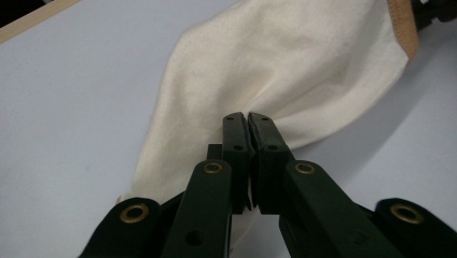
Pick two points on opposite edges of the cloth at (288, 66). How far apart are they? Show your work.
True size ≈ 13.9 cm
Opposite edges: (150, 122), (412, 17)
Apparent size = √((412 − 150)² + (122 − 17)²) = 282 px
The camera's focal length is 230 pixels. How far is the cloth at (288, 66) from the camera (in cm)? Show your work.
Depth = focal length × true size / apparent size = 230 × 13.9 / 282 = 11.3 cm
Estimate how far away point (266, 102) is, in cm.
10.7
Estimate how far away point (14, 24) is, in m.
0.323
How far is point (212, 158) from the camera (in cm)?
9.0
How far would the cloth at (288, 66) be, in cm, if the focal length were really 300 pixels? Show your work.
Depth = focal length × true size / apparent size = 300 × 13.9 / 282 = 14.8 cm
